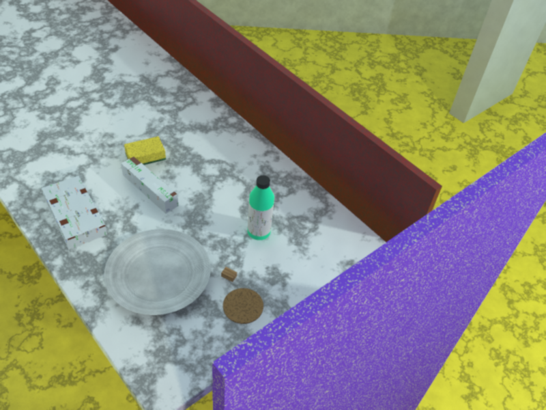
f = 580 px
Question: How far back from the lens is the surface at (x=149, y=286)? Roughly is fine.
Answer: 1.3 m

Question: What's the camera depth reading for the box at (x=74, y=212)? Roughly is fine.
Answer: 1.3 m

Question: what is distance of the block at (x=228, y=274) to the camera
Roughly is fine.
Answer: 1.3 m

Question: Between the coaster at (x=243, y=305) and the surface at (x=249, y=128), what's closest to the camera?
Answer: the coaster at (x=243, y=305)

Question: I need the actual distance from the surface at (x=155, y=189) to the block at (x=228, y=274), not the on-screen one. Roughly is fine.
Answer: 0.3 m

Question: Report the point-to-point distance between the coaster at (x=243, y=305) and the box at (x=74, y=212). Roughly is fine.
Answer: 0.5 m

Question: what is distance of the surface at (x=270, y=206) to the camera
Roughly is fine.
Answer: 1.3 m

